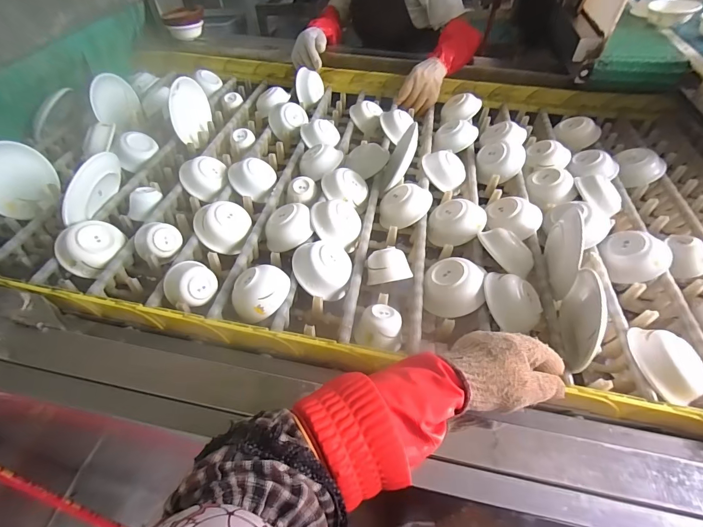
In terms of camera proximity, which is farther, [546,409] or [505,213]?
[505,213]

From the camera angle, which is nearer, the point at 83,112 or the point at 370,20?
the point at 83,112

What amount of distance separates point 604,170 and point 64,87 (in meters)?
1.320

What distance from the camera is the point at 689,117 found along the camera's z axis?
2.886 feet

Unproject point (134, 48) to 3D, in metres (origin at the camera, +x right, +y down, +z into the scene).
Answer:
(-0.695, -0.687, 1.102)

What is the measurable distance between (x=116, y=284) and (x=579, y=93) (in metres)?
1.197

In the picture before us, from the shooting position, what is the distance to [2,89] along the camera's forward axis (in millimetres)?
722

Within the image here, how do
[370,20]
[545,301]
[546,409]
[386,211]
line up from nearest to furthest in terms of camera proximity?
[546,409] < [545,301] < [386,211] < [370,20]

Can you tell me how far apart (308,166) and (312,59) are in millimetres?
414

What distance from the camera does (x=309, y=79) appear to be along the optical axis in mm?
983

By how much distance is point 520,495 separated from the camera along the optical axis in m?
0.355

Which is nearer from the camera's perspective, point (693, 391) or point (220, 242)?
point (693, 391)

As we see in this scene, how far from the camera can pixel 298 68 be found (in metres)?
1.005

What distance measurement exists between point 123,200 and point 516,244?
2.526ft

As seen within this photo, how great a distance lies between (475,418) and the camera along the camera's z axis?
1.322ft

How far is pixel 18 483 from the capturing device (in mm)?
763

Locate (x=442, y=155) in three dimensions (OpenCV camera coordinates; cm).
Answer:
(19.6, -23.5, 78.3)

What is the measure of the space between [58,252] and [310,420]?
1.881ft

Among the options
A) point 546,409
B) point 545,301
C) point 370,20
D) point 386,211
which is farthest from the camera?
point 370,20

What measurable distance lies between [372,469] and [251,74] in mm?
1175

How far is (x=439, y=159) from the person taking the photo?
2.562ft

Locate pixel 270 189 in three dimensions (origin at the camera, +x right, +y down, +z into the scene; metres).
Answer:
(-0.176, -0.158, 0.749)

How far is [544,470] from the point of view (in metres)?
0.362
